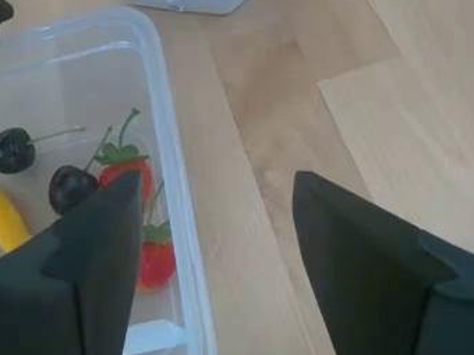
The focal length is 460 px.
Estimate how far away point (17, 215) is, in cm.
23.1
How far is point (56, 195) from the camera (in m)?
0.218
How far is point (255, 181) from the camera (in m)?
0.222
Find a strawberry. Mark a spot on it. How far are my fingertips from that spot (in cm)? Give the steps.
Where the fingertips would meet: at (219, 207), depth ≈ 10.9 cm
Strawberry: at (158, 255), depth ≈ 19.8 cm
Forward = object depth - fingertip depth = 19.8 - 10.9 = 8.9 cm
Right of the fingertips ≈ -1.8 cm
Down from the fingertips ≈ 3.6 cm
Distance = √(forward² + right² + down²) = √(8.9² + (-1.8)² + 3.6²) = 9.8 cm
